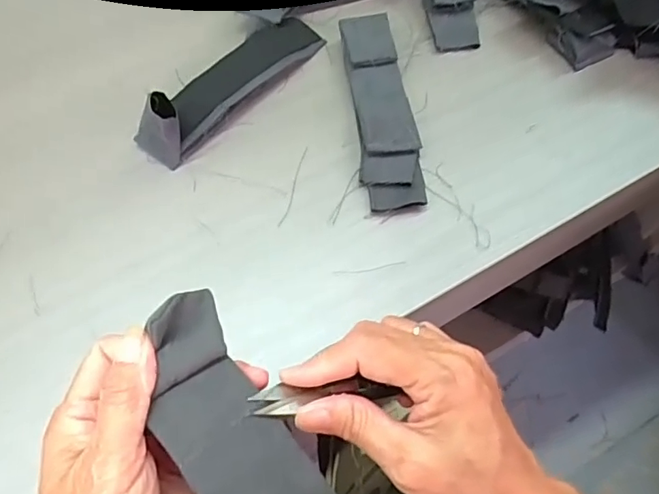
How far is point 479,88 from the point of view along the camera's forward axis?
47.3 cm

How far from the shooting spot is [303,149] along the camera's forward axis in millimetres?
448

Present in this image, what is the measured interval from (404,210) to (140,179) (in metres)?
0.219

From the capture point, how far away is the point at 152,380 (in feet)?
0.748

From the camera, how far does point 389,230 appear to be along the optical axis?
1.342ft

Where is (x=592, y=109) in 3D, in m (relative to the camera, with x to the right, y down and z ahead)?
(0.233, -0.122, 0.466)

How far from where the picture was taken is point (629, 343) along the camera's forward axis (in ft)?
3.407

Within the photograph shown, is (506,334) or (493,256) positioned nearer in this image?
(493,256)

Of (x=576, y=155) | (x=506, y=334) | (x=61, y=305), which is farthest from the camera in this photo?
(x=506, y=334)

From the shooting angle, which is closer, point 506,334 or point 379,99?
point 379,99

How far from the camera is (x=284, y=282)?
395 millimetres

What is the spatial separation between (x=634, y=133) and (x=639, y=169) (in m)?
0.044

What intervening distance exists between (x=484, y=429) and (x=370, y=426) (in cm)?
4.9

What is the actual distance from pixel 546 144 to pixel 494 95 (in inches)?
2.60

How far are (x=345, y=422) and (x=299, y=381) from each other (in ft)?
0.090

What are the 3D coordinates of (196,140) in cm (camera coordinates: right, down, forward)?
(-11.1, -8.9, 44.2)

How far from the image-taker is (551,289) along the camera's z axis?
2.867 ft

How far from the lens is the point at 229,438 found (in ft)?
0.733

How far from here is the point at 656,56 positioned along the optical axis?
48.6 cm

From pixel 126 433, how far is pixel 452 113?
36.8 centimetres

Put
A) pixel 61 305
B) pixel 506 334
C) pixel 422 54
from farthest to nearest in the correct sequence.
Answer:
pixel 506 334 > pixel 422 54 > pixel 61 305

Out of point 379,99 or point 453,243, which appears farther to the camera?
point 379,99

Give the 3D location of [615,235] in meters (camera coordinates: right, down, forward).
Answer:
(0.510, -0.020, 0.935)
